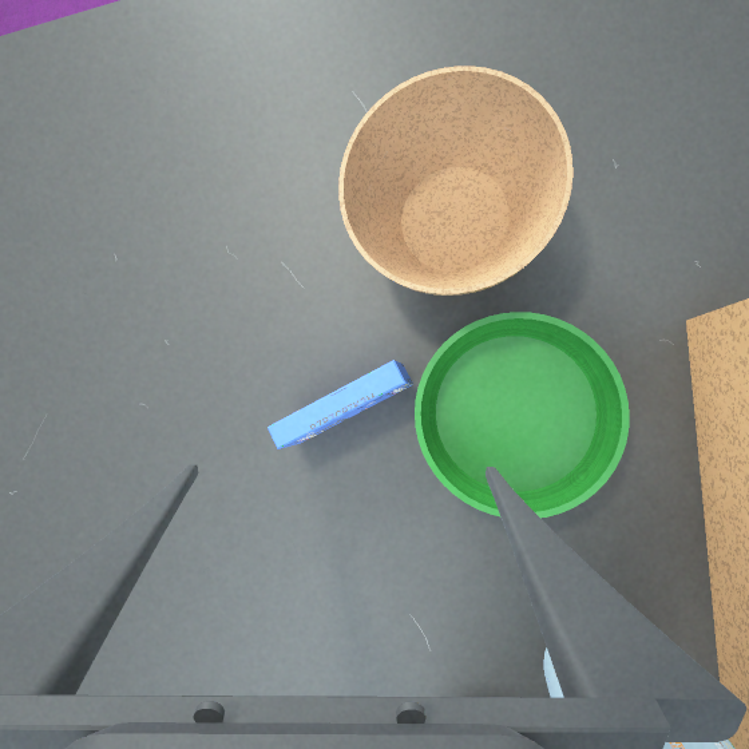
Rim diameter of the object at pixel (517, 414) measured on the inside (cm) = 9
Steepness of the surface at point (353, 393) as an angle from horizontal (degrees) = 0
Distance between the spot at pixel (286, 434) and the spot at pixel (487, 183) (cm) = 16
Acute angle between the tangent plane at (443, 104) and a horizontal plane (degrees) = 71
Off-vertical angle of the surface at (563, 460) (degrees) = 90
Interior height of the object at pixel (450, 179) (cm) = 5
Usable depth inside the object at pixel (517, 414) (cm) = 2
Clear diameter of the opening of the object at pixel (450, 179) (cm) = 9
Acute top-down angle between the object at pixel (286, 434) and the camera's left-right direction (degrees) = 27
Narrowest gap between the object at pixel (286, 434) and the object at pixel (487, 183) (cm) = 3
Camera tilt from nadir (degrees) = 11
